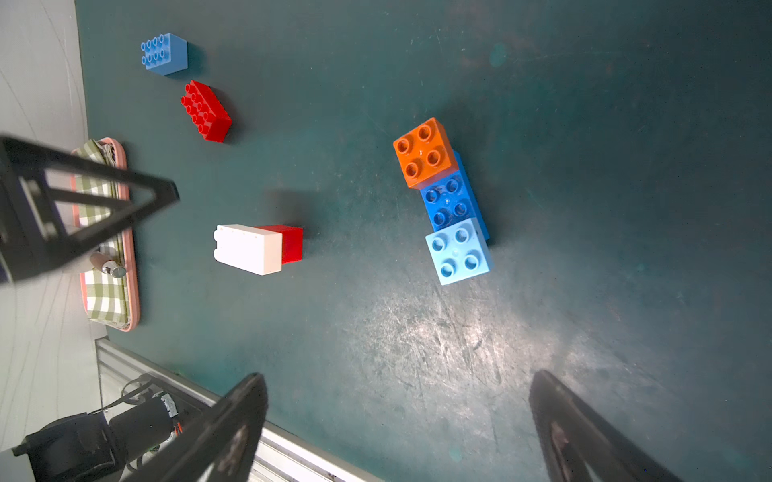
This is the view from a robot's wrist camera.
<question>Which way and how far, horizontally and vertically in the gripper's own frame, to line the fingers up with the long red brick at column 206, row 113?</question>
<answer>left by 21.3 cm, then up by 6.9 cm</answer>
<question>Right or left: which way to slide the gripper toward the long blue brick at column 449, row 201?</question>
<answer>right</answer>
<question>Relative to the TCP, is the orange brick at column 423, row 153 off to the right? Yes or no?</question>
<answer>yes</answer>
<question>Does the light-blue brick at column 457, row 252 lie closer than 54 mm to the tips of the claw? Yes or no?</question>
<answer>no</answer>
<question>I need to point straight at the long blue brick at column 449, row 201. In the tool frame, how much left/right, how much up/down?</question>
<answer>right by 4.1 cm, then up by 2.4 cm</answer>
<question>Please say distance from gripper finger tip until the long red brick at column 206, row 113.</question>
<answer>35.4 cm</answer>
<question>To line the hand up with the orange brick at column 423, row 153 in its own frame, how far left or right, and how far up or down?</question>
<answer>right by 2.2 cm, then up by 5.5 cm</answer>
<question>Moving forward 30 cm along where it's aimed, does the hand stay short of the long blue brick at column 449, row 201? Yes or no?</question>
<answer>no</answer>
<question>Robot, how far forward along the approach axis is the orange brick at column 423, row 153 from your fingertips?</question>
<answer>11.8 cm</answer>
